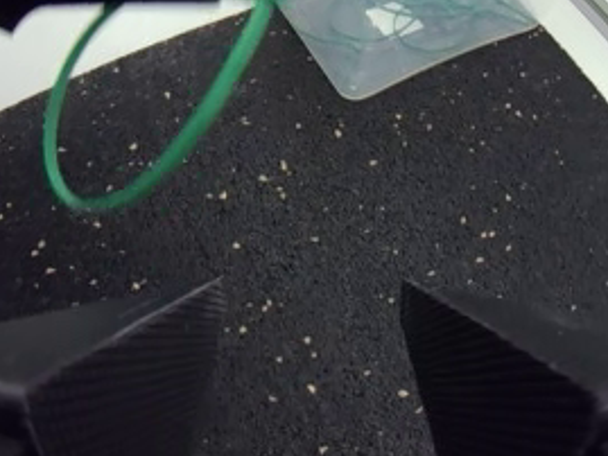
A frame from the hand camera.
Question: Between pixel column 353, row 342 and pixel column 150, row 73, which is at greater depth?
Answer: pixel column 150, row 73

Question: What's the straight distance from pixel column 150, row 73 over to pixel column 206, row 50, in cm? Leave out the unit.
Answer: 5

Question: Compute the depth of pixel column 206, row 50 in camera coordinates. In cm, please. Leave out the unit.
Answer: 42

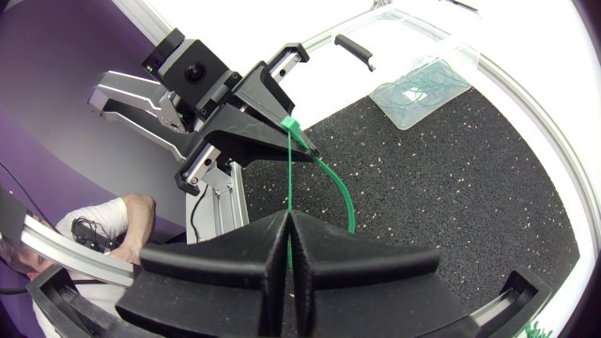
Question: Between pixel column 156, row 239 and pixel column 184, row 16, which is at greater depth?
Answer: pixel column 156, row 239

Question: What's the straight distance from pixel column 345, row 134 over to pixel column 283, row 40, in cm? Leave out the unit.
Answer: 47

Question: Compute the depth of pixel column 345, row 134 in camera coordinates. In cm, please. Leave out the unit.
Answer: 44

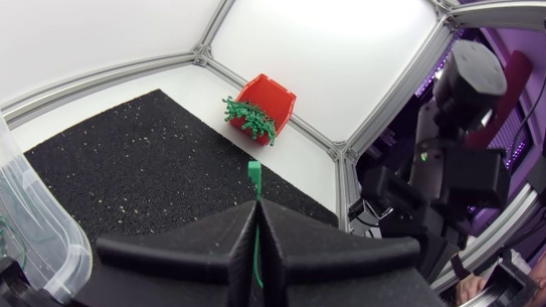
Question: Between pixel column 91, row 140 and the red box seen at column 270, row 93, which is at greater depth?
Answer: red box seen at column 270, row 93

Question: What's the straight distance from the red box seen at column 270, row 93 over to pixel column 359, row 96, in cm? Leave out the unit.
Answer: 34

Question: Compute the depth of pixel column 359, row 96 in camera coordinates. In cm, please. Leave out the unit.
Answer: 81

